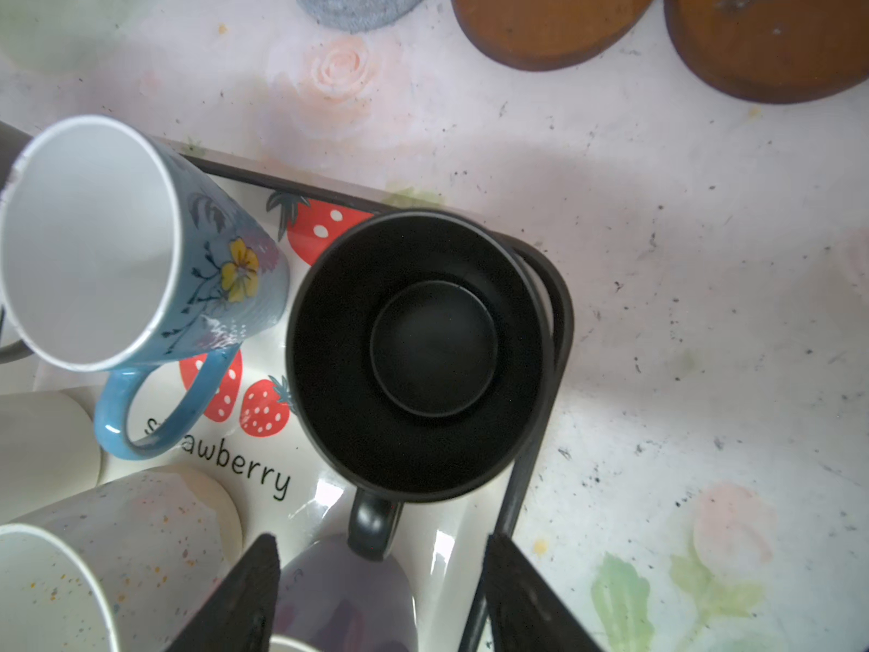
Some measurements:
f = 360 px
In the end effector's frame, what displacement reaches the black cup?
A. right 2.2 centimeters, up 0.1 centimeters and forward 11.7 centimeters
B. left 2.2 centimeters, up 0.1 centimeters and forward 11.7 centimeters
A
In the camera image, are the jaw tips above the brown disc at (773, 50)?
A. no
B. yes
A
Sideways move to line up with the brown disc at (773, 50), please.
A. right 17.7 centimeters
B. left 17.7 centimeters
A
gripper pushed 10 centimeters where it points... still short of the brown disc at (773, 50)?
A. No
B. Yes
B
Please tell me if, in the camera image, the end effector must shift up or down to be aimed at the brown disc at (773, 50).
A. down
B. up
B
